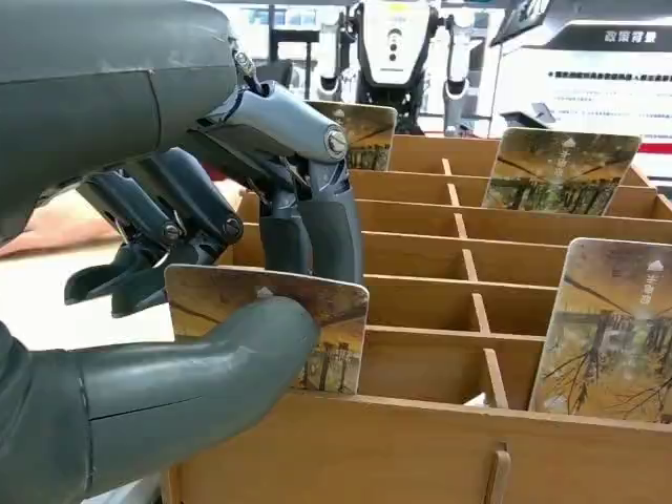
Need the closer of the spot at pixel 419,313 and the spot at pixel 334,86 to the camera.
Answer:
The spot at pixel 419,313.
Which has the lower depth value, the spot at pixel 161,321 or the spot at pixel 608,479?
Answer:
The spot at pixel 608,479.
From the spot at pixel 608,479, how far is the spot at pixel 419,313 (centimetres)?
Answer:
Approximately 7.8cm.
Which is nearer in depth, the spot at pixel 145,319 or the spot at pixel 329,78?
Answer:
The spot at pixel 145,319.
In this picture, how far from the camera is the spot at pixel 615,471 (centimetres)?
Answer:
Approximately 12.6cm.
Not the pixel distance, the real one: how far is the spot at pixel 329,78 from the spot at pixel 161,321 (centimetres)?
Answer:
Approximately 188.8cm.
